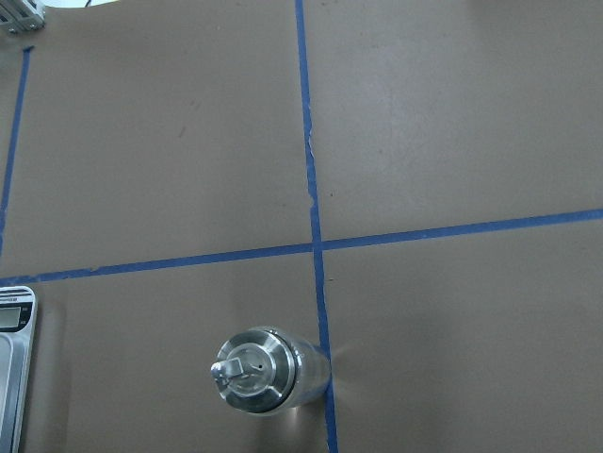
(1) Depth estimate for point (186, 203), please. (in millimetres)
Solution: approx. 513 mm
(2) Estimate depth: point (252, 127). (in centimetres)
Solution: approx. 52.9 cm
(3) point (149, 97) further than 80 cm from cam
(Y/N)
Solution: N
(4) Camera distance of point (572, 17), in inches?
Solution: approx. 19.9 in
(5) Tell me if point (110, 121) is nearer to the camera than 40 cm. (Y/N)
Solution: N
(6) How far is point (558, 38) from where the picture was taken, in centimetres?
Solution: approx. 50.0 cm
